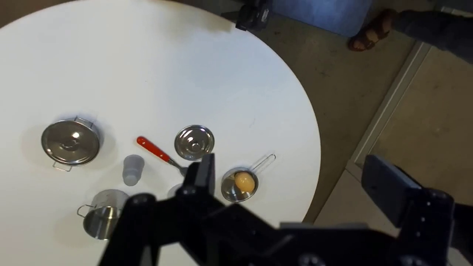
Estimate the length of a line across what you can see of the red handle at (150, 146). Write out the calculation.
True size: about 8.6 cm
Opposite edges: (137, 137), (169, 159)
Apparent size = sqrt((169 - 137)^2 + (159 - 137)^2) = 39 px
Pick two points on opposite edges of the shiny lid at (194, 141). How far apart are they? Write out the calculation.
True size: about 9.2 cm
Opposite edges: (177, 152), (211, 132)
Apparent size = sqrt((211 - 177)^2 + (152 - 132)^2) = 39 px
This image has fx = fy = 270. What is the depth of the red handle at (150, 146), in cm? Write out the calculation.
Depth = focal length * true size / apparent size = 270 * 8.6 / 39 = 59.5 cm
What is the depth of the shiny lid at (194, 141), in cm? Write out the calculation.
Depth = focal length * true size / apparent size = 270 * 9.2 / 39 = 63.7 cm
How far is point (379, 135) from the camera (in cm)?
178.7
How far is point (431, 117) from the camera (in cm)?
162.3
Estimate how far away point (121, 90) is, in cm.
55.4
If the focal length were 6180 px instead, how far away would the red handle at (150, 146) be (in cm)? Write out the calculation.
Depth = focal length * true size / apparent size = 6180 * 8.6 / 39 = 1362.8 cm
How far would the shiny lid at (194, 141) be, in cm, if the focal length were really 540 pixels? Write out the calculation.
Depth = focal length * true size / apparent size = 540 * 9.2 / 39 = 127.4 cm
